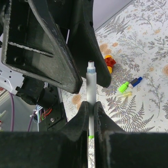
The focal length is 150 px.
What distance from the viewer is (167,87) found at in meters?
0.353

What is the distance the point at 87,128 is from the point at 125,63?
42.2cm

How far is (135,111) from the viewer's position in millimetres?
372

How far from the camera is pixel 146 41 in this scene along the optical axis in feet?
1.528

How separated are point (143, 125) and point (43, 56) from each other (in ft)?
0.963

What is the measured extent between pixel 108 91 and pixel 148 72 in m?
0.126

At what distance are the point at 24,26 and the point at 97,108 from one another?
104mm

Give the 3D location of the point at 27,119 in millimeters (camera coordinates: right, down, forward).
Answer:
(-234, 148, 635)

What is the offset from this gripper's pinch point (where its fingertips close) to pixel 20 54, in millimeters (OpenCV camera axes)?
(-71, -50, 6)

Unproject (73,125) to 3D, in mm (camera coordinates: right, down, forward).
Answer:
(-6, 24, 87)

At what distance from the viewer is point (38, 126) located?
563 mm

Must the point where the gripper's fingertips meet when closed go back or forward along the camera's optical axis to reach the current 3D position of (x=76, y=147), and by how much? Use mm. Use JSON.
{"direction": "back", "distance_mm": 103}

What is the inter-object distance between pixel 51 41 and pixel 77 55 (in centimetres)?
5.3

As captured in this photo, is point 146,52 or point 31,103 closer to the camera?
point 146,52

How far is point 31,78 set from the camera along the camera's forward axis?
1.622ft

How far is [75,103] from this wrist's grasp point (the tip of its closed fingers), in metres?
0.372

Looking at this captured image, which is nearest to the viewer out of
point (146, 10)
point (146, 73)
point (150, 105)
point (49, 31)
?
point (49, 31)

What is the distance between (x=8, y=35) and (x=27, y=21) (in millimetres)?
23

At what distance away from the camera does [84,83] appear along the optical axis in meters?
0.532

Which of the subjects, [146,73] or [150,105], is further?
[146,73]

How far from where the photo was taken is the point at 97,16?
73.0 cm

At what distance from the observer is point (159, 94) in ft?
1.167

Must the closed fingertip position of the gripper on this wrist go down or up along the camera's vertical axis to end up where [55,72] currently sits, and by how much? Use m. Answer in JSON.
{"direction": "up", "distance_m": 0.030}

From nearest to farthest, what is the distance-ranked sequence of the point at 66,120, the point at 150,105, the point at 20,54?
the point at 20,54 → the point at 150,105 → the point at 66,120

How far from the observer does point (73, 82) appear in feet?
0.397

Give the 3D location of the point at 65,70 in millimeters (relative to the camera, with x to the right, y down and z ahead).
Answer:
(-15, -11, 125)

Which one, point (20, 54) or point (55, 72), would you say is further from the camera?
point (20, 54)
